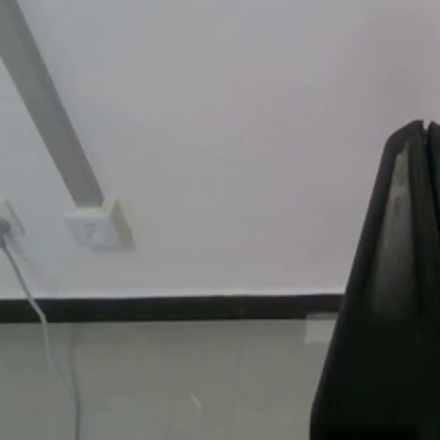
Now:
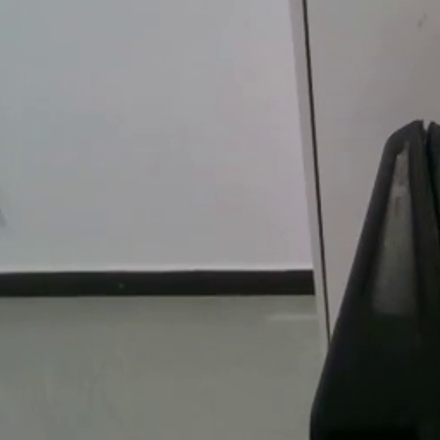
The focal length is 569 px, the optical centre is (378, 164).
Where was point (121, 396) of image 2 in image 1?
[260, 426]
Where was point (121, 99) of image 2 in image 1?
[281, 123]
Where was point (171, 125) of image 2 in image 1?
[328, 149]
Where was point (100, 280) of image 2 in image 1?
[226, 304]
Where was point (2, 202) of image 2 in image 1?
[138, 229]
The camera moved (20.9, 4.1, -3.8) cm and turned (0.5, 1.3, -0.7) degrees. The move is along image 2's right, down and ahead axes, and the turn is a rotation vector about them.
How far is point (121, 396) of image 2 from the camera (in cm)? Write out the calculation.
Match in image 1: (260, 426)
Lens distortion: small
Without the rotation = (260, 426) rotated by (-0.5, -1.3, 0.7) degrees = (243, 432)
Parallax in x = 243 - 121 = 122 px
Pixels from centre = 243 - 378 = -135 px
Depth = (focal length * move right - pixels from centre * move ahead) / parallax = (569 * 20.9 - (-135) * (-3.8)) / 122 = (11892.1 - 513) / 122 = 11379.1 / 122 = 93.3 cm
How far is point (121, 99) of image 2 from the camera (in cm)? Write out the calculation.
Match in image 1: (281, 123)
Lens distortion: small
Without the rotation = (281, 123) rotated by (-0.5, -1.3, 0.7) degrees = (268, 127)
Parallax in x = 268 - 121 = 147 px
Pixels from centre = 268 - 378 = -110 px
Depth = (focal length * move right - pixels from centre * move ahead) / parallax = (569 * 20.9 - (-110) * (-3.8)) / 147 = (11892.1 - 418) / 147 = 11474.1 / 147 = 78.1 cm
